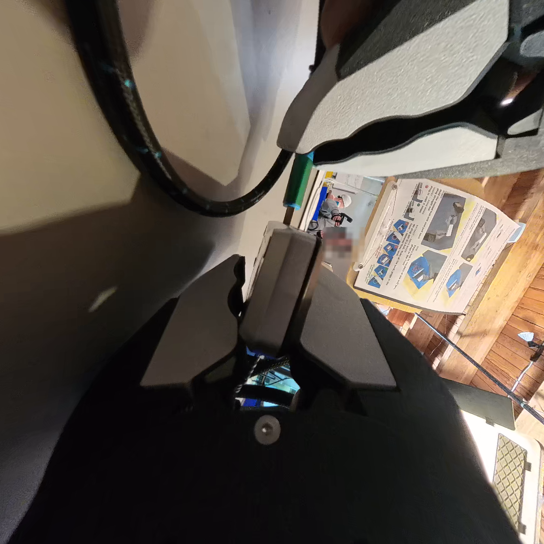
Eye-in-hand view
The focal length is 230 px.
estimated depth of the point at column 356, row 406 (mm): 61
distance to the point at column 404, row 154 minus distance to the point at column 17, row 299 (mm): 57
nearer of the point at column 482, row 293 and the point at column 403, row 384: point at column 403, row 384
